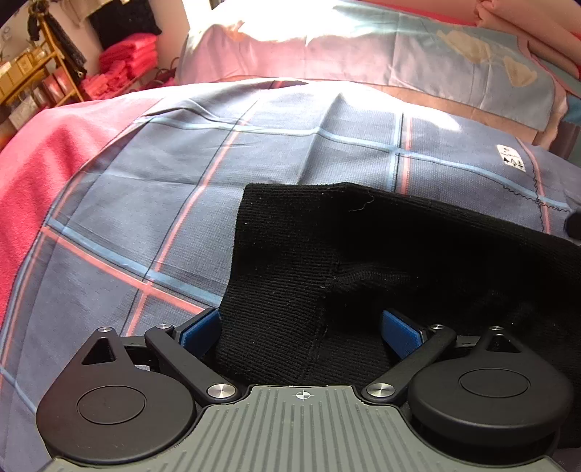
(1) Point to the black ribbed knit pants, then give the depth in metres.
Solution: (x=363, y=261), 0.15 m
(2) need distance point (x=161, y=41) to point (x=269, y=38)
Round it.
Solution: About 1.30 m, straight-line.
